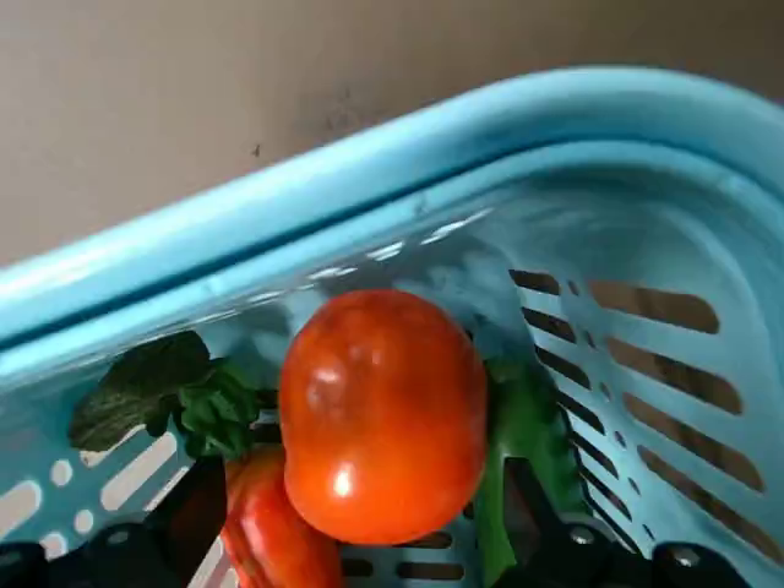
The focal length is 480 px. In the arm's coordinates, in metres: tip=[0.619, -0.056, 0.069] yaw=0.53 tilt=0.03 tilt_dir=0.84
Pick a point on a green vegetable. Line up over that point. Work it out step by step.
Green vegetable: at (521, 429)
Spot straight below the gripper: (367, 462)
Gap right in the image: about 0.059 m
Gap up in the image: about -0.001 m
Image right, in the arm's axes = (cos(yaw), sin(yaw)) = (cos(0.53), sin(0.53)) = (0.863, 0.506)
Image up, in the arm's axes = (-sin(yaw), cos(yaw)) = (-0.506, 0.863)
Move = gap right * image right + gap up * image up = 0.059 * (0.863, 0.506) + (-0.001) * (-0.506, 0.863) = (0.051, 0.029) m
Target = tip + move = (0.619, -0.056) + (0.051, 0.029) = (0.670, -0.027) m
Distance to move = sqrt(0.051^2 + 0.029^2) = 0.059 m
Lined up to begin with (within 0.02 m)? 0.059 >= 0.02, so no
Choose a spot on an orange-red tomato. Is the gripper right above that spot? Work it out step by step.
Orange-red tomato: at (381, 409)
Spot straight below the gripper: (367, 462)
Gap right in the image: about 0.005 m
Gap up in the image: about 0.024 m
Image right, in the arm's axes = (cos(yaw), sin(yaw)) = (cos(0.53), sin(0.53)) = (0.863, 0.506)
Image up, in the arm's axes = (-sin(yaw), cos(yaw)) = (-0.506, 0.863)
Move = gap right * image right + gap up * image up = 0.005 * (0.863, 0.506) + 0.024 * (-0.506, 0.863) = (-0.008, 0.023) m
Target = tip + move = (0.619, -0.056) + (-0.008, 0.023) = (0.611, -0.033) m
Distance to move = sqrt((-0.008)^2 + 0.023^2) = 0.024 m
Lined up (within 0.02 m)? 0.024 >= 0.02, so no
